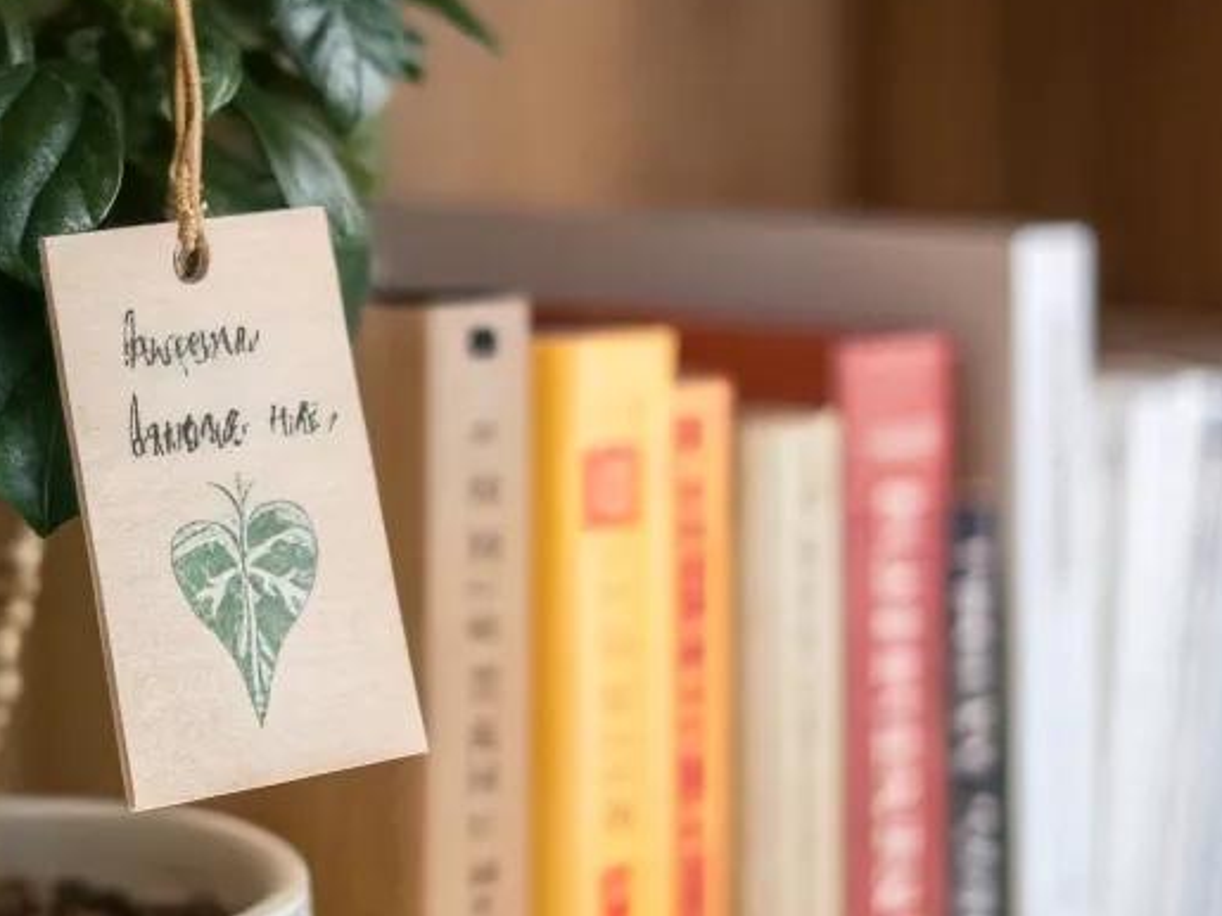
the wooden gift tag at pixel (231, 509) longest dimension (cm): 8.2
the twine string at pixel (181, 46) distance to camera (cm): 84.2
depth at the wooden gift tag at pixel (231, 509) (cm): 84.0
